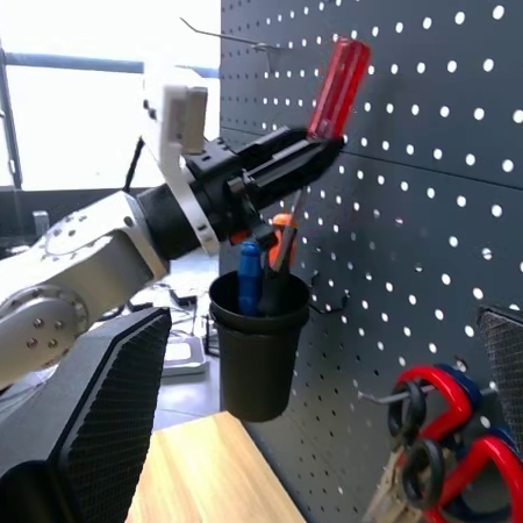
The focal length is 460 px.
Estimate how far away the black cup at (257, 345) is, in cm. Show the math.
True size ~ 6.2 cm
Endpoints: (219, 348), (297, 343)
Size in pixels = sqrt((297 - 219)**2 + (348 - 343)**2) = 78 px
Depth = focal length * true size / size in pixels = 460 * 6.2 / 78 = 36.6 cm
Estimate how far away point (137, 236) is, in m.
0.260
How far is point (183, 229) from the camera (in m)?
0.273
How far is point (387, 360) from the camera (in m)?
0.318
